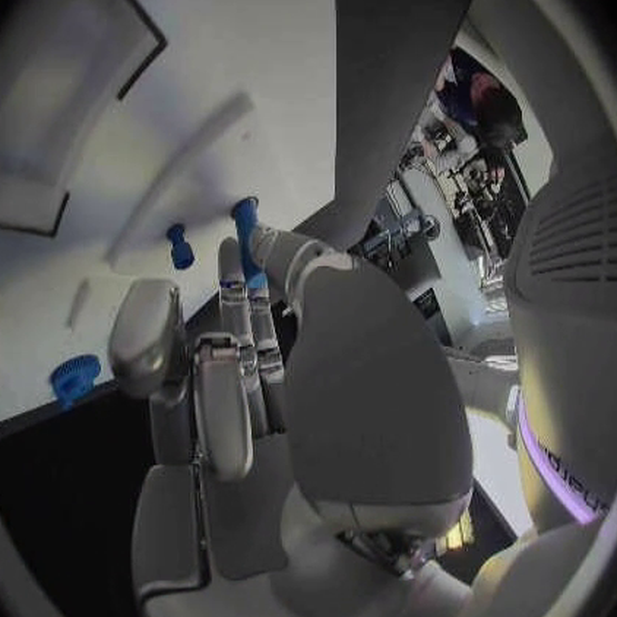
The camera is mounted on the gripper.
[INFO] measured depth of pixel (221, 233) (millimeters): 140
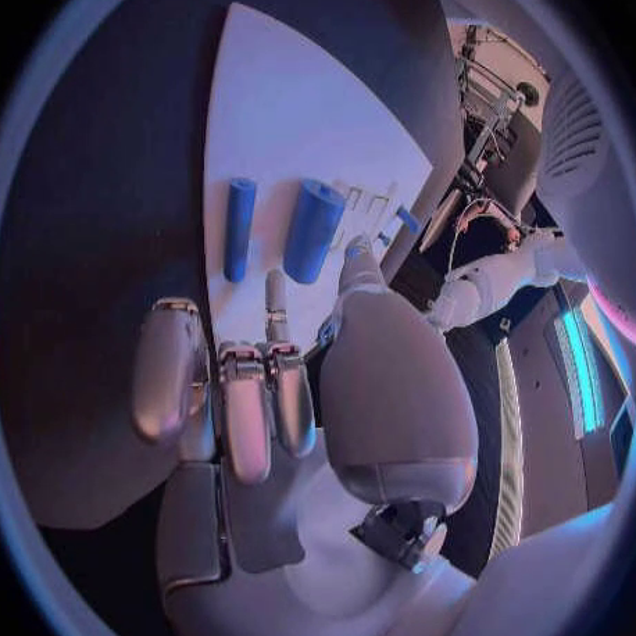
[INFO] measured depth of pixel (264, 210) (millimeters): 113
